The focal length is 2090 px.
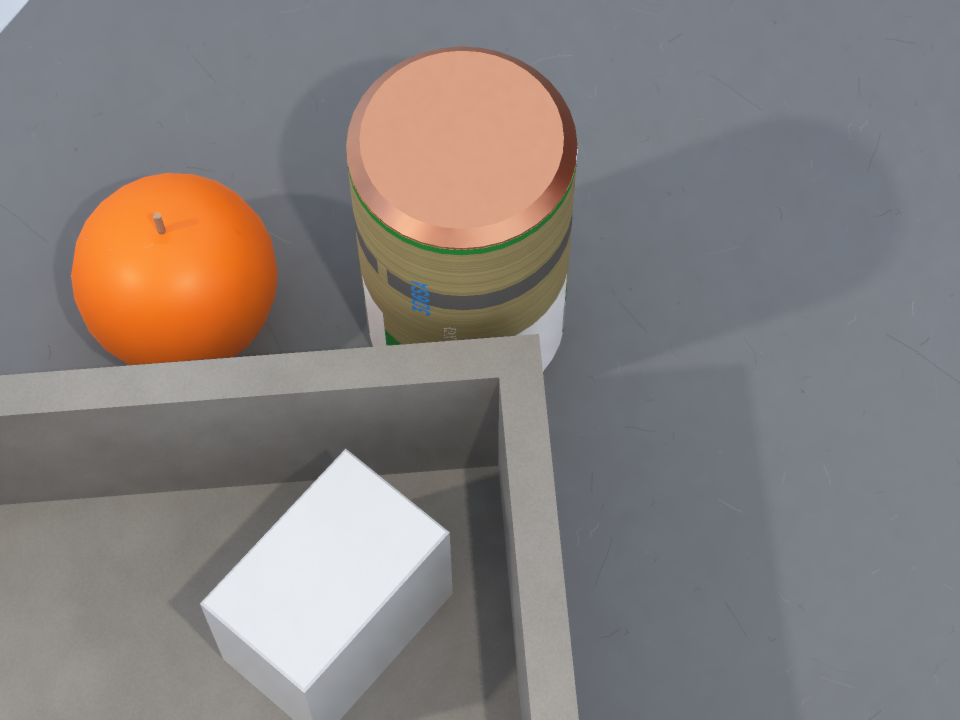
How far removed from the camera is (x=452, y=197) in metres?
0.585

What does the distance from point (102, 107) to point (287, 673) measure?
0.244 m

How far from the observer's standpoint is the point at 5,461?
2.105 ft

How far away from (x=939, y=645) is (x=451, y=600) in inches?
6.07

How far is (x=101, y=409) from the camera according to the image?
0.611 meters

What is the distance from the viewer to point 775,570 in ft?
2.191

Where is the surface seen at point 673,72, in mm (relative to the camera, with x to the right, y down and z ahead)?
(69, -102, 743)

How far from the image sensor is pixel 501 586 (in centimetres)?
66.3

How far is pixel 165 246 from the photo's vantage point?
2.126ft

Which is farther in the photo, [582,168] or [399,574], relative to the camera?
[582,168]

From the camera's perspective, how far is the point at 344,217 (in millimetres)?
720

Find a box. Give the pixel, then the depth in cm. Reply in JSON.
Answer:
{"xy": [331, 592], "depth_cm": 60.0}

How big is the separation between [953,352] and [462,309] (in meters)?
0.182

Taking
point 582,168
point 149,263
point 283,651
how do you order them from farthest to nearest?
point 582,168 > point 149,263 > point 283,651

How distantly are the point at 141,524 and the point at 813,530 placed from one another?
21.6 cm

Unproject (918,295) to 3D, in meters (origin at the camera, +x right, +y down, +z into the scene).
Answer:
(0.148, -0.022, 0.707)

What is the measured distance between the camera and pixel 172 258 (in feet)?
2.124

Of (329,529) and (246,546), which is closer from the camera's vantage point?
(329,529)
